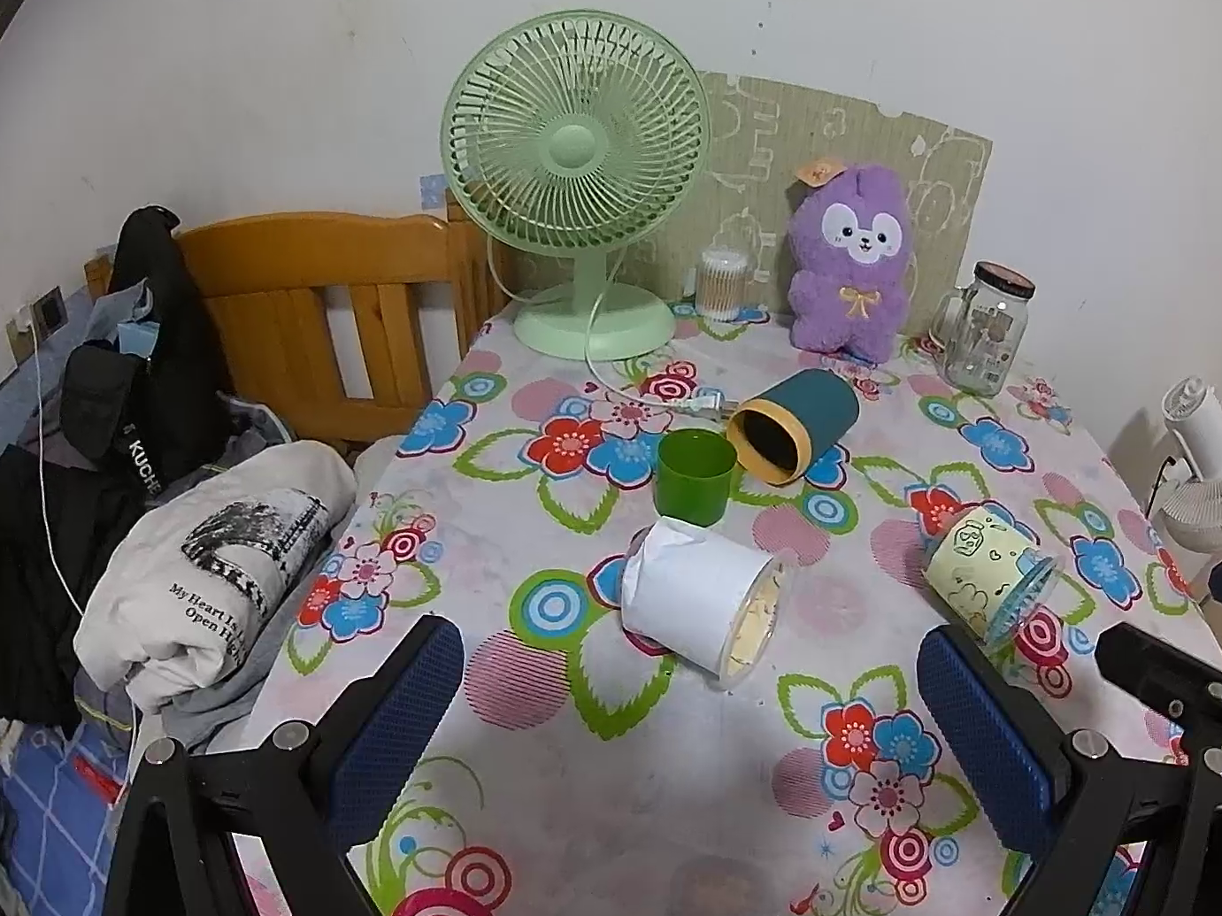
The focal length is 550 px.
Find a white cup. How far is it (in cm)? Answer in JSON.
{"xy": [697, 599], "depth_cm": 24.5}
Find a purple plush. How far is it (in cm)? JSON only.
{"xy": [848, 263], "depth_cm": 52.9}
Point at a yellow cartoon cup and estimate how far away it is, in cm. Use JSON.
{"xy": [989, 573], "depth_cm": 27.7}
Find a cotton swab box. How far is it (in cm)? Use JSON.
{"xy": [724, 285], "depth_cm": 60.1}
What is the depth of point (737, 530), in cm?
36.3
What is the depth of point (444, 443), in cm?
40.2
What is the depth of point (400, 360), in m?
0.680
